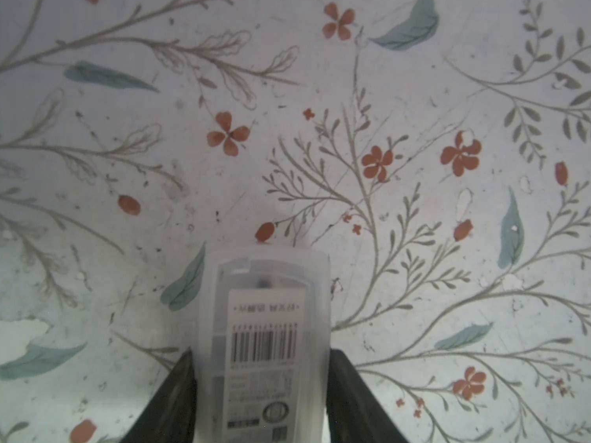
What's the depth of the spot at (582, 22) in this frame? -> 4.6 inches.
The spot at (513, 384) is how far from the camera? -> 5.3 inches.
distance the spot at (417, 179) and the spot at (285, 76) -> 2.5 inches.
How far does the camera sit from the spot at (285, 76)? -> 3.7 inches.
Where along the depth axis is the spot at (204, 186), counting from the camera? -> 3.6 inches.
If I'm looking through this camera, how far away is the spot at (318, 203)? -> 4.0 inches.
the depth at the spot at (428, 265)? -> 4.6 inches.
